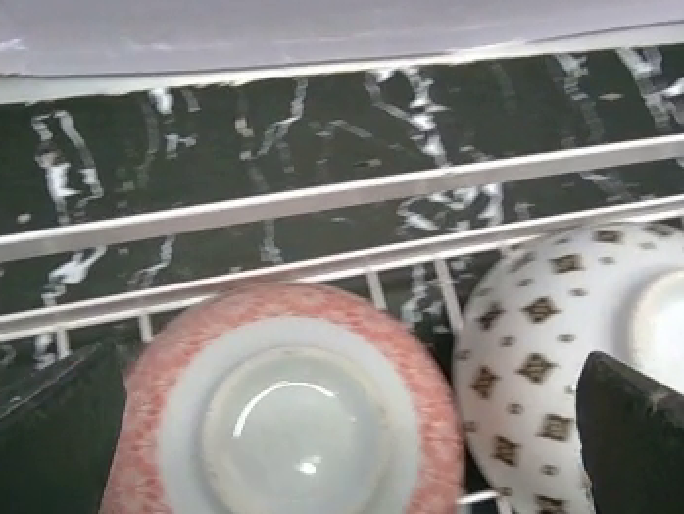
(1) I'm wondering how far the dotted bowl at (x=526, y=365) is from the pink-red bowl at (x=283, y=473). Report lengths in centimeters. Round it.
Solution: It's about 9 cm.
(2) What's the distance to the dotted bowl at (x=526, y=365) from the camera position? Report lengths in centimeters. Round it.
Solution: Roughly 23 cm from the viewpoint.
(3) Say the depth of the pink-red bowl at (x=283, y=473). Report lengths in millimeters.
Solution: Around 191 mm.
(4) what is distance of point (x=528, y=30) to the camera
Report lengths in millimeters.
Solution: That's 371 mm.
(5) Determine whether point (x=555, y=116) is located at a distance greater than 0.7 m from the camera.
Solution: no
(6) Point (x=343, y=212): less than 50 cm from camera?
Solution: yes
